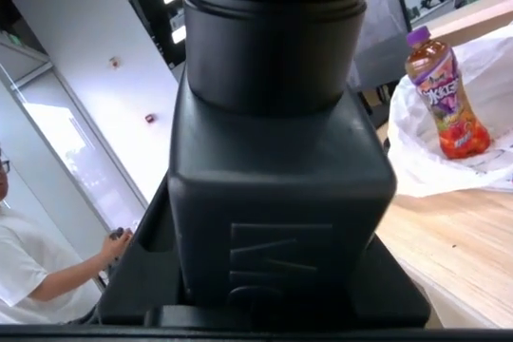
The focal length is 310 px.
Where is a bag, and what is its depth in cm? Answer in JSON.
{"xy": [493, 56], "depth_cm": 47.7}
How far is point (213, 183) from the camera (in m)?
0.05
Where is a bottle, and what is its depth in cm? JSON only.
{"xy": [431, 66], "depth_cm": 45.2}
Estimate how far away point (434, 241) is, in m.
0.37
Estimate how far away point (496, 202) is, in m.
0.37
